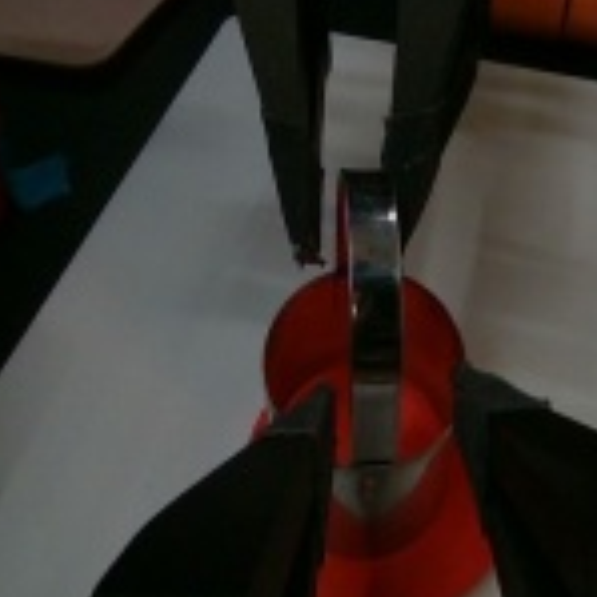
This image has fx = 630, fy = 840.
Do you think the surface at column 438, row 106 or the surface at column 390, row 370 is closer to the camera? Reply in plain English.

the surface at column 390, row 370

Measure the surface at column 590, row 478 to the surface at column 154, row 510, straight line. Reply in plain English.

roughly 6 in

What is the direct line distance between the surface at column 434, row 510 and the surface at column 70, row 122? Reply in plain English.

Approximately 9 in.

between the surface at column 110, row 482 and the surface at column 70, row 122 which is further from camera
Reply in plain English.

The surface at column 70, row 122, it's more distant.

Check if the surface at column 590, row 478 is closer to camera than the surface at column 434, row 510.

yes

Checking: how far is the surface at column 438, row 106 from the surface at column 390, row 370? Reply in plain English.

Close to 2 in.

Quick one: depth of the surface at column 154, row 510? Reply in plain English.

8 in, roughly.

